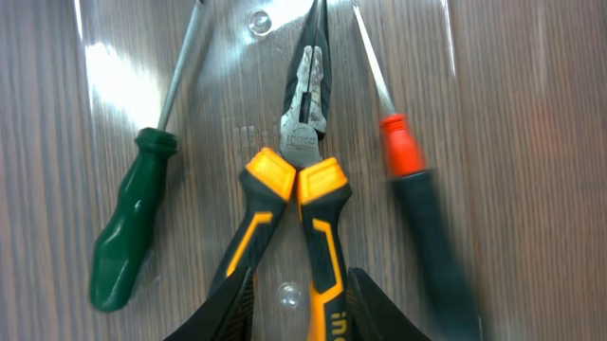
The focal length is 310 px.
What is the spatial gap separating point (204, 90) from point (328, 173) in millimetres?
68

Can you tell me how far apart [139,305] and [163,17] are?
129 mm

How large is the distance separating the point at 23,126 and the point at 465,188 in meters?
0.199

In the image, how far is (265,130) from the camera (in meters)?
0.134

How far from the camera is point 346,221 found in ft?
0.439

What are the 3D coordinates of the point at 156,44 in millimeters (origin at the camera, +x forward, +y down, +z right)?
(136, -55, -64)

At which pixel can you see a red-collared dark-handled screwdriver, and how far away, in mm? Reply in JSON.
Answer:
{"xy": [416, 218], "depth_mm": 128}

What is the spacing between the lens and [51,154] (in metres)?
0.137

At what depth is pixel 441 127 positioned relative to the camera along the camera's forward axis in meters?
0.132

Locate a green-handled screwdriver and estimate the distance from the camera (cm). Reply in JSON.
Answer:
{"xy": [128, 256], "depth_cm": 12.2}

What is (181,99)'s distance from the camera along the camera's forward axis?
5.34 inches

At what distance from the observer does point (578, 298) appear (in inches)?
5.22

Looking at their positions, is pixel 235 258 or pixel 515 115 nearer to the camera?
pixel 235 258

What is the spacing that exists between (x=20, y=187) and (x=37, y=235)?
23 mm

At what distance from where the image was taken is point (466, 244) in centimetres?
13.3

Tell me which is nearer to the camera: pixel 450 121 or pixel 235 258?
pixel 235 258

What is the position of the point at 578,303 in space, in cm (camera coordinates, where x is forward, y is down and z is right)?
(13.3, 5.8, 12.1)

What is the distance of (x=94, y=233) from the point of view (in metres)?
0.137
